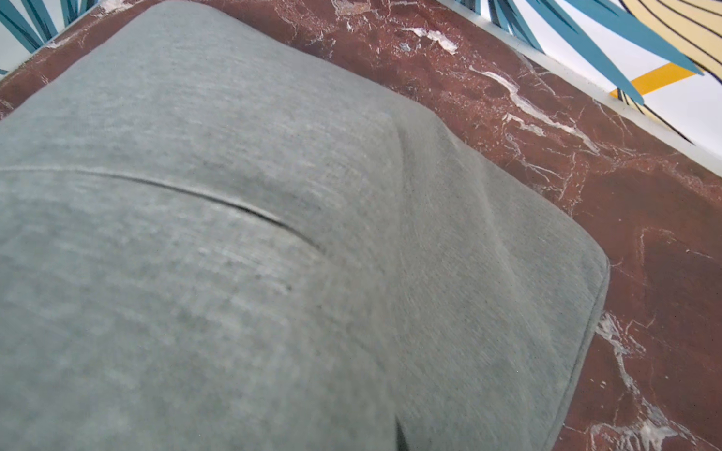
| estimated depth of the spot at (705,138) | 0.305 meters |
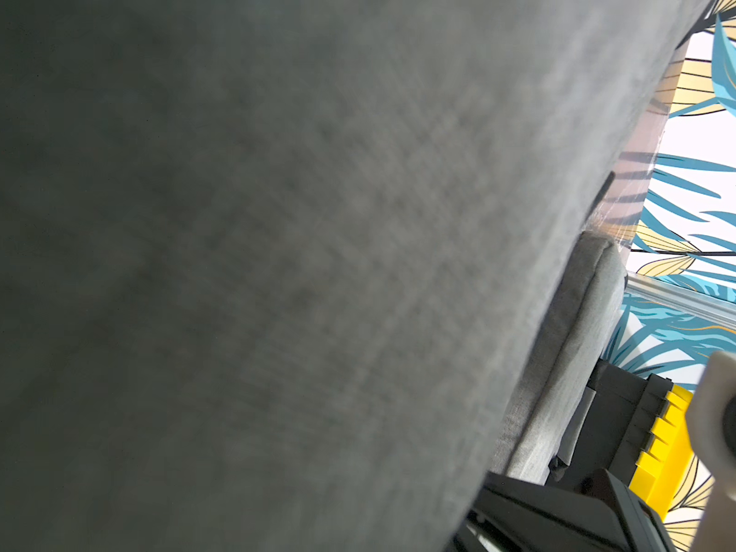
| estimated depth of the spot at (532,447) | 0.242 meters |
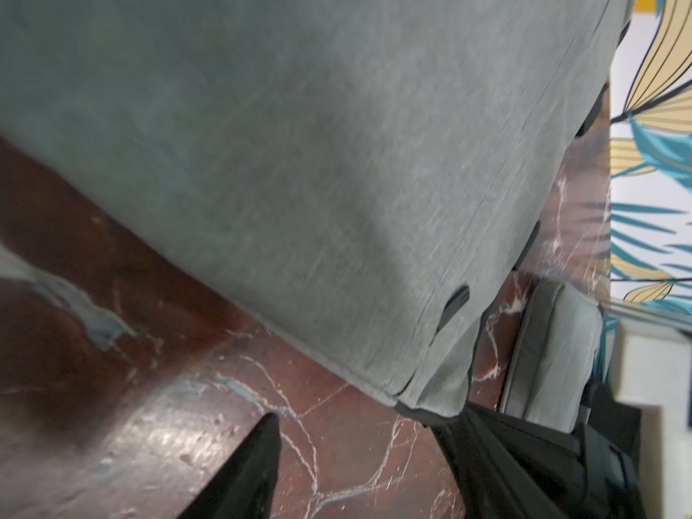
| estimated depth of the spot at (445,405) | 0.166 meters |
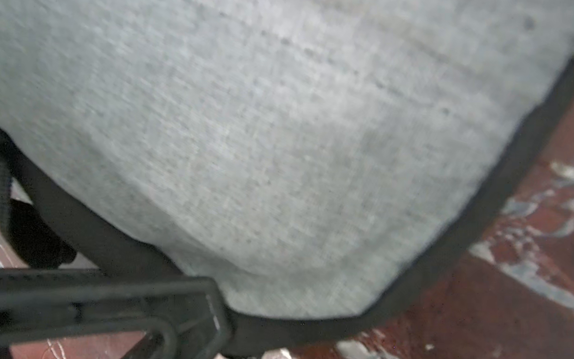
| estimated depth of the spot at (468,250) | 0.088 meters |
